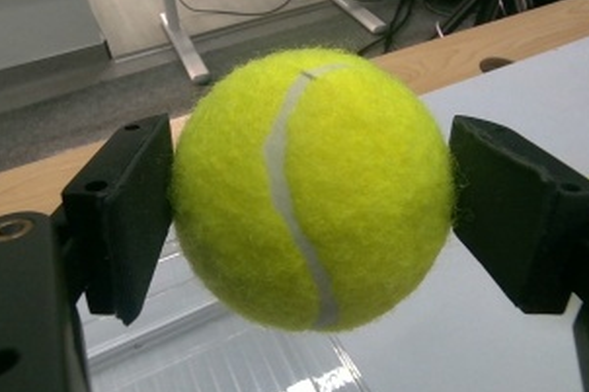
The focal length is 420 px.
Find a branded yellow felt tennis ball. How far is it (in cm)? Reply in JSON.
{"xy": [313, 182], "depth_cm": 8.5}
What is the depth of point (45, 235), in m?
0.071
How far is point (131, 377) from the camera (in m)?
0.235
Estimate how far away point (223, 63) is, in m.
1.617
